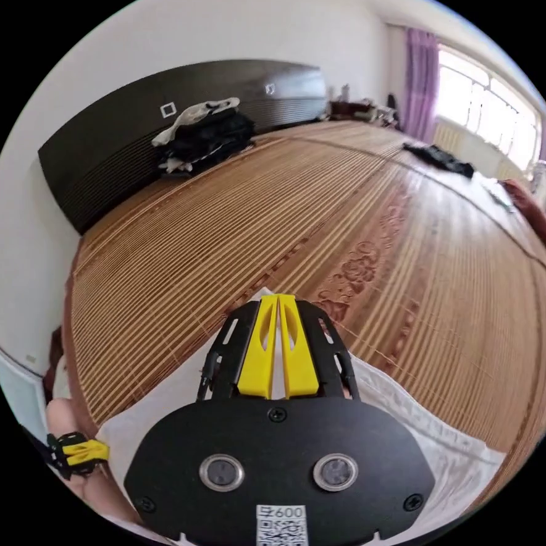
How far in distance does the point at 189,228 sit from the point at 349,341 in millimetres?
393

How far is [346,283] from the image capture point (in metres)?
0.239

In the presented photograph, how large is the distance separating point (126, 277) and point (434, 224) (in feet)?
2.333

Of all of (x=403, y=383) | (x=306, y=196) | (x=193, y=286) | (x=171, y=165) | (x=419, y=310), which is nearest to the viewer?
(x=403, y=383)

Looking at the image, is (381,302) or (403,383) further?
(381,302)

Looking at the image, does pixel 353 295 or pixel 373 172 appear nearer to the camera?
pixel 353 295

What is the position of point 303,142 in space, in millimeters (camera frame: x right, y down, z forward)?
(136, -611, 679)

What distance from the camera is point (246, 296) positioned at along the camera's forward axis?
0.252m

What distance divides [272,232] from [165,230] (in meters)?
0.286

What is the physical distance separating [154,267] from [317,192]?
40.4 cm

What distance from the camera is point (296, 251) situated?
0.287m

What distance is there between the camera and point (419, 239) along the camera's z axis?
0.264m

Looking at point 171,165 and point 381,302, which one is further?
point 171,165

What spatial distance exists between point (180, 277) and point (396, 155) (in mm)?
891

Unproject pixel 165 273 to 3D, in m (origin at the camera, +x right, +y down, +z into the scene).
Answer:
(-0.209, 0.000, 0.306)

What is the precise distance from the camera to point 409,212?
312 mm

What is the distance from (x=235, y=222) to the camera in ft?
1.194

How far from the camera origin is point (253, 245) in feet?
1.020

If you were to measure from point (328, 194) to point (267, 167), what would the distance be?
0.266 m

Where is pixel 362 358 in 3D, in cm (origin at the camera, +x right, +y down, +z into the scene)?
(10.5, 10.1, 17.5)

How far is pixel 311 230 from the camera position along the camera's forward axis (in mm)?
312

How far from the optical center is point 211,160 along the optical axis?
0.634 m

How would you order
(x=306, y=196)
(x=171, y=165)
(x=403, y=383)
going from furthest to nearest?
(x=171, y=165), (x=306, y=196), (x=403, y=383)
